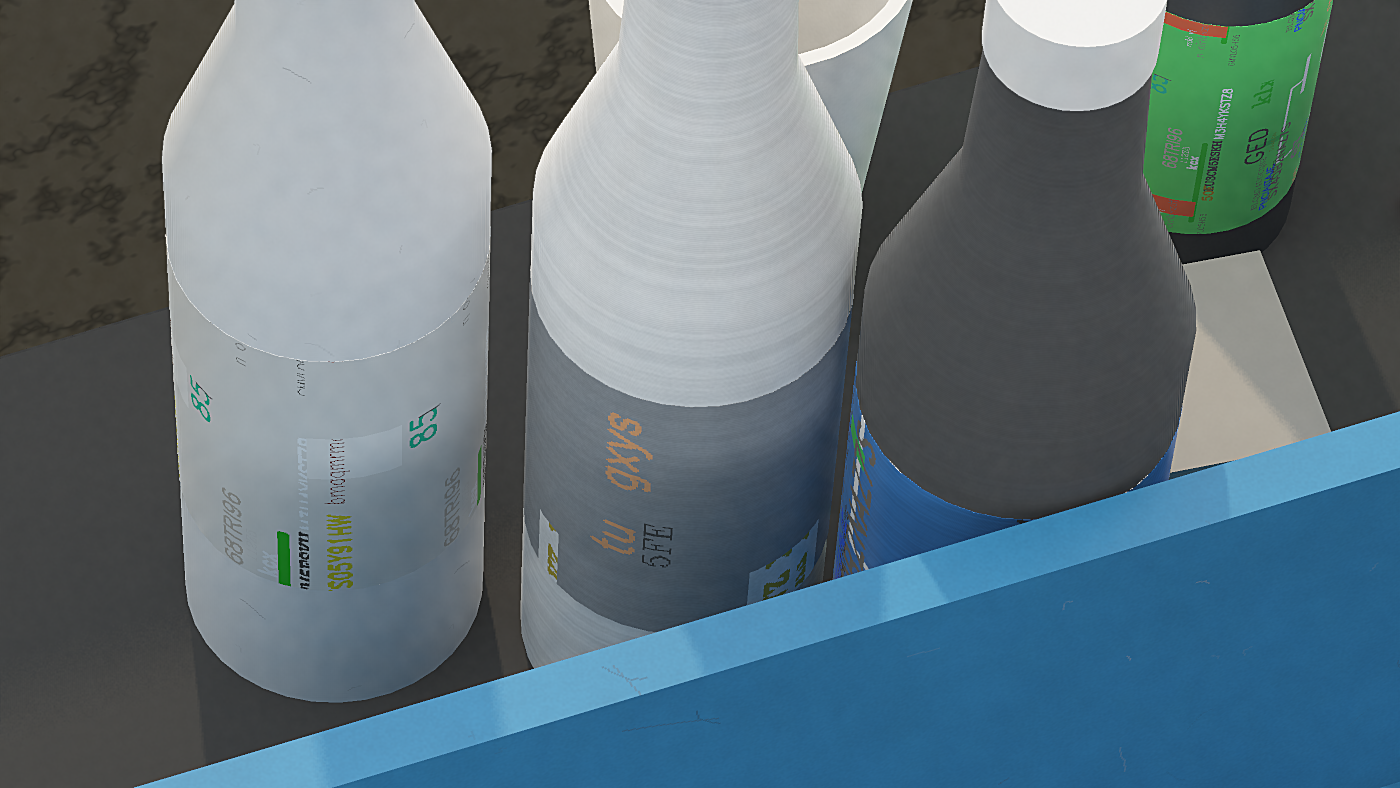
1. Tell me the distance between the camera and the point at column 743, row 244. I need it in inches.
39.9
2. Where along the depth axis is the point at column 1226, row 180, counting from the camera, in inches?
46.6
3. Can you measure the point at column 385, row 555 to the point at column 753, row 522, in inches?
2.9
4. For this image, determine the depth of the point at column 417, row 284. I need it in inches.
40.7
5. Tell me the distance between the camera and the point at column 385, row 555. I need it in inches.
43.3
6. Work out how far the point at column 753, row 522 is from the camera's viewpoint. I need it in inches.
42.4
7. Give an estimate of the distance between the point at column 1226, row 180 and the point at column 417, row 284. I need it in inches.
8.6
